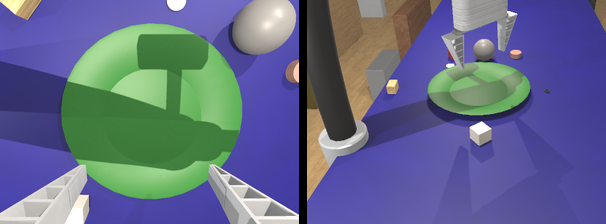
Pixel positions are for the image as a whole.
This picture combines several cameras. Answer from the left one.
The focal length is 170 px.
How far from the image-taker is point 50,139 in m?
0.236

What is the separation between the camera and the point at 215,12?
207mm

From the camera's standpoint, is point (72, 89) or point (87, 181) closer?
point (72, 89)

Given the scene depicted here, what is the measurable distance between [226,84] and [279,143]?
0.127m

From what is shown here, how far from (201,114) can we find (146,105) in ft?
0.248

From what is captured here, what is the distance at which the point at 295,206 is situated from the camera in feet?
0.894

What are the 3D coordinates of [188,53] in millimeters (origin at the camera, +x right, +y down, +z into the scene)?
(47, -70, 205)

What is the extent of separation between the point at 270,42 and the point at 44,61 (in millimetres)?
255

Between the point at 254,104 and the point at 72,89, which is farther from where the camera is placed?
the point at 254,104

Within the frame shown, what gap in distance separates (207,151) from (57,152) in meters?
0.211

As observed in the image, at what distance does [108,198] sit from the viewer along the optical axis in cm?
26.0

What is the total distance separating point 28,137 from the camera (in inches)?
9.23

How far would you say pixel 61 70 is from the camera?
8.52 inches

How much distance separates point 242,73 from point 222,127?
74 millimetres

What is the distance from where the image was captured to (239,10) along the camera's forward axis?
207 mm

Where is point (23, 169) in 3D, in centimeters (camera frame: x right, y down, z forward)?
(-18.2, 8.3, 24.5)

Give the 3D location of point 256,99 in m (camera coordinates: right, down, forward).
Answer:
(0.146, -0.017, 0.232)

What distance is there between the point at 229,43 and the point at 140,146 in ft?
0.581

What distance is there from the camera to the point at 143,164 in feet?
0.799

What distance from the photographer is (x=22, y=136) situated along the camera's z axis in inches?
9.21
